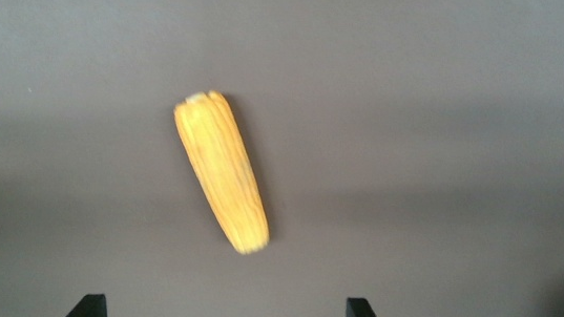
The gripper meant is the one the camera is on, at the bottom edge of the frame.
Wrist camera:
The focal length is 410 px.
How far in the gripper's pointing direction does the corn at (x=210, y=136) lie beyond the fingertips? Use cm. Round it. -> 20cm
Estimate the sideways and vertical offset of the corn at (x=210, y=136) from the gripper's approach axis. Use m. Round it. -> left: 0.03m; up: 0.06m
